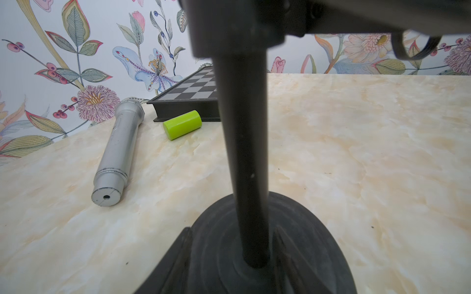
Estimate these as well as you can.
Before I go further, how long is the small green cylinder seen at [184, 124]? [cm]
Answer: About 6.0 cm
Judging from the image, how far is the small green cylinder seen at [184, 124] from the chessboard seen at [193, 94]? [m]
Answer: About 0.091 m
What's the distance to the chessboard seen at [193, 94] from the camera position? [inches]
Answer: About 13.1 in
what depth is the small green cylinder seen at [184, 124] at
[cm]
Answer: About 26.8 cm
